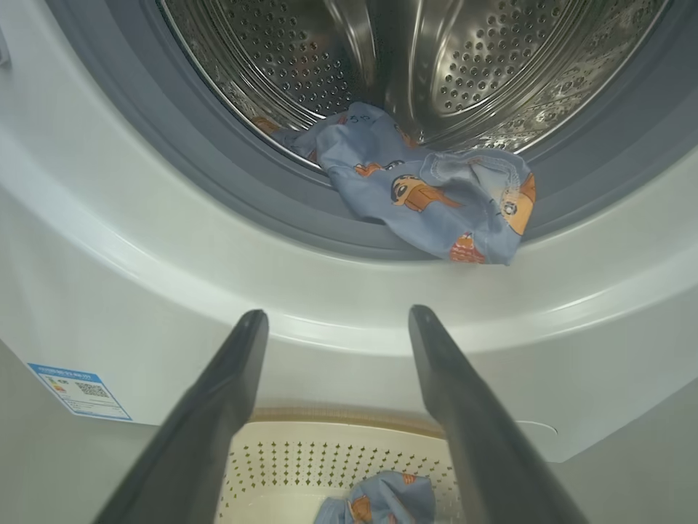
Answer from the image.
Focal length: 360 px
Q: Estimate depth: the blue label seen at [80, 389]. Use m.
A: ~0.333 m
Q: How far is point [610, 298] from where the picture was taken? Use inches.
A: ~9.3 in
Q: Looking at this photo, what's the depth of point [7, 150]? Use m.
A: ~0.173 m
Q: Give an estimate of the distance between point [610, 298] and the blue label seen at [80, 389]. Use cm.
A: ~44.9 cm
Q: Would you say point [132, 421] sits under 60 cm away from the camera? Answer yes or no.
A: yes
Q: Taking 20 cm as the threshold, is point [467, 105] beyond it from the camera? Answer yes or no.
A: yes
